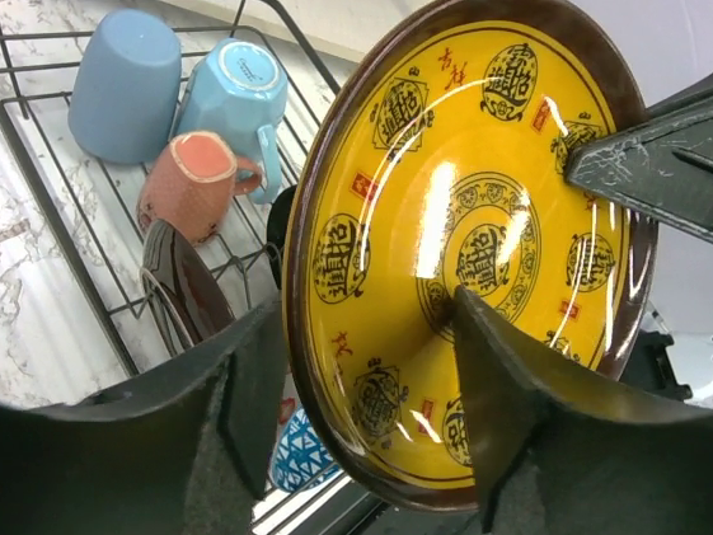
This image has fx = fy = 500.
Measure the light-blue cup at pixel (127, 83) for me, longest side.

~4.8in

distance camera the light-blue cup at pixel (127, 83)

~13.6in

